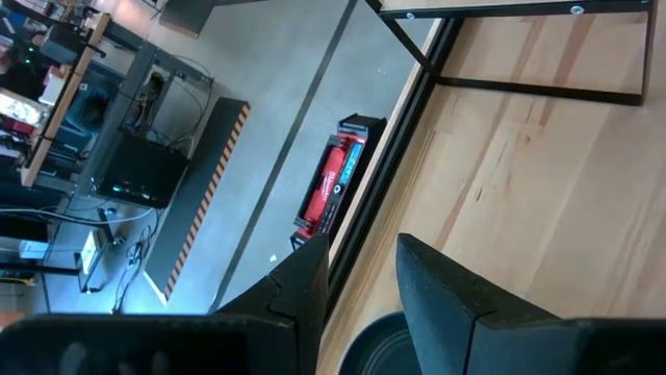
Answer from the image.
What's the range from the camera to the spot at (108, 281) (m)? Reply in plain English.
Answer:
The picture puts the spot at (108, 281) at a depth of 3.05 m.
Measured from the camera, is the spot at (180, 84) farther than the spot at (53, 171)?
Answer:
Yes
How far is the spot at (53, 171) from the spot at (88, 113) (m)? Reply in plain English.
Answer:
The distance from the spot at (53, 171) to the spot at (88, 113) is 0.54 m.
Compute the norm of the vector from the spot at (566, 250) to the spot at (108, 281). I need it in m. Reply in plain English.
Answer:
The real-world distance between the spot at (566, 250) and the spot at (108, 281) is approximately 3.65 m.
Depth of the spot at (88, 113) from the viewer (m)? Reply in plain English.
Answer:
The depth of the spot at (88, 113) is 2.49 m.
